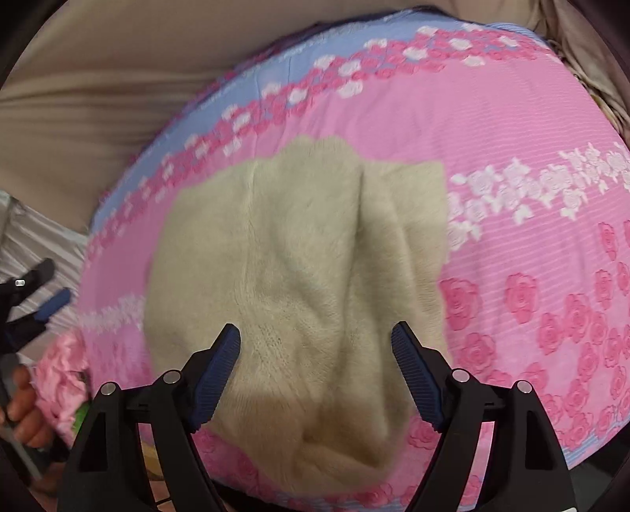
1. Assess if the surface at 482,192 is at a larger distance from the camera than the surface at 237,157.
no
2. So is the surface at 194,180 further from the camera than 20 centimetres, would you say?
yes
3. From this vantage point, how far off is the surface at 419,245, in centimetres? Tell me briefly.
Close to 17.7 centimetres.
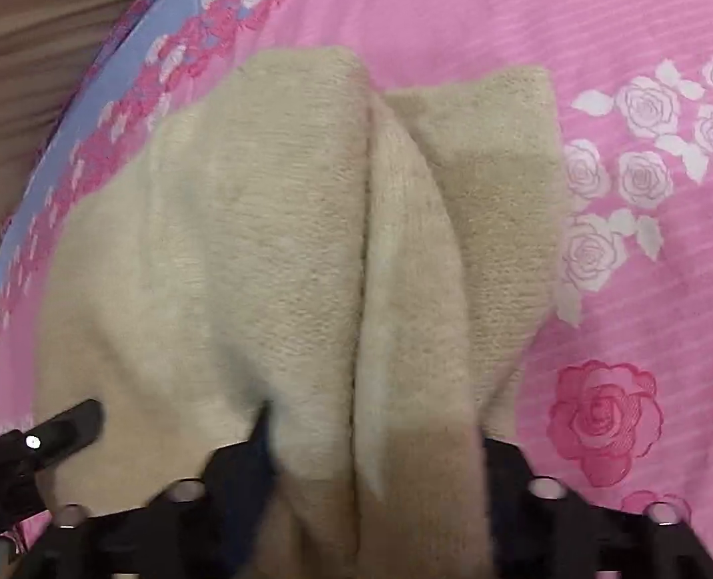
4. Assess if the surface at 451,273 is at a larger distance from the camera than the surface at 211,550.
yes
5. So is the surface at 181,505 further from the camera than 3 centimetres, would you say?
yes
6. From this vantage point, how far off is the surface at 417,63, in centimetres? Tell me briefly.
Close to 15.9 centimetres.
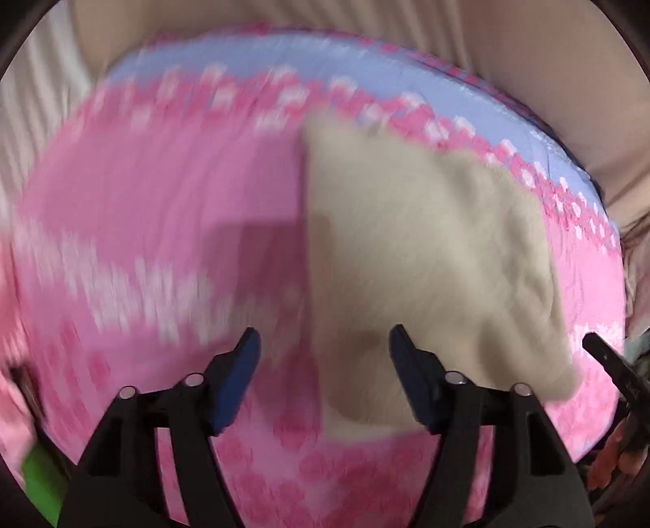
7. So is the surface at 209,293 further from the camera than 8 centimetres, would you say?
yes
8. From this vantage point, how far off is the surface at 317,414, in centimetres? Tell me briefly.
Close to 17.5 centimetres.
